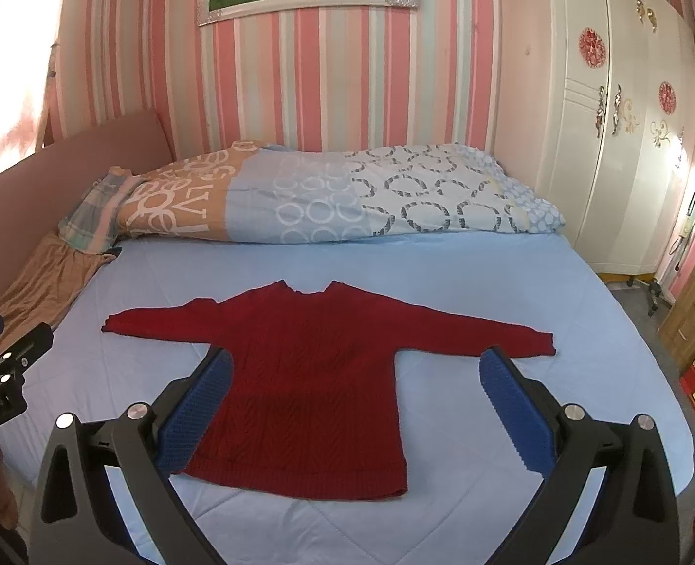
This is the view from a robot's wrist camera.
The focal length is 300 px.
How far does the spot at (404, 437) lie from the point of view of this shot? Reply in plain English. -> Relative to the camera, the spot at (404, 437) sits at a depth of 18.5 in.
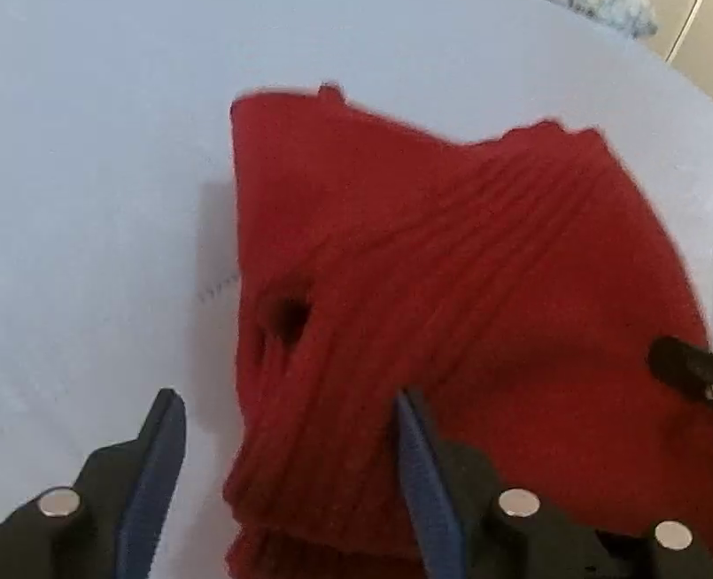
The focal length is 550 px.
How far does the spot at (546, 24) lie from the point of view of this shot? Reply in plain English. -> Relative to the camera, the spot at (546, 24) sits at a depth of 28.0 in.
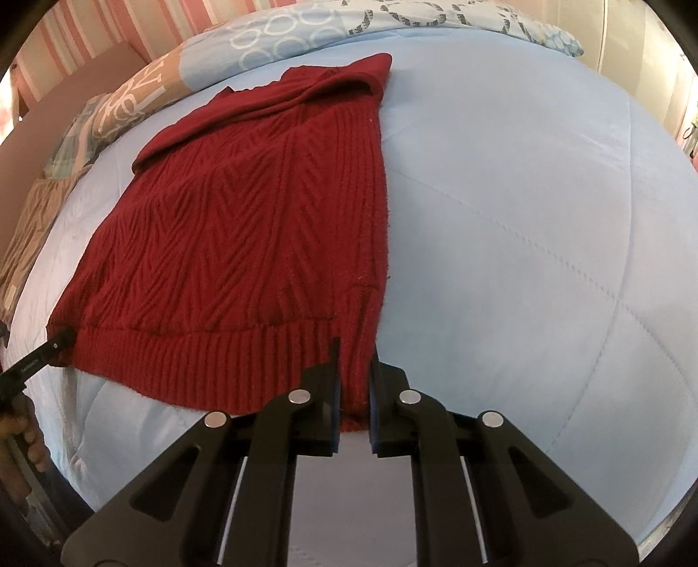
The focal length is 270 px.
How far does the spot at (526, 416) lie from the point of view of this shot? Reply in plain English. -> Relative to the camera, the spot at (526, 416) sits at a depth of 4.1 in.
